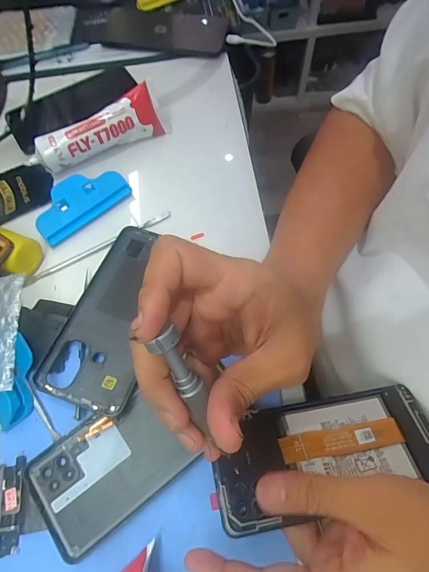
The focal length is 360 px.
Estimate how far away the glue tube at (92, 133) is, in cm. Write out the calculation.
Edges: (34, 151), (157, 106)
Real span ≈ 14.4 cm
Span in pixels = √((157 - 34)² + (151 - 106)²) = 131 px
Distance from the camera = focal length · real span / span in pixels = 360 · 14.4 / 131 = 39.6 cm
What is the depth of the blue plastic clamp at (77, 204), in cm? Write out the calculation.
Edges: (38, 232), (121, 175)
Real span ≈ 10.5 cm
Span in pixels = √((121 - 38)² + (232 - 175)²) = 101 px
Distance from the camera = focal length · real span / span in pixels = 360 · 10.5 / 101 = 37.4 cm
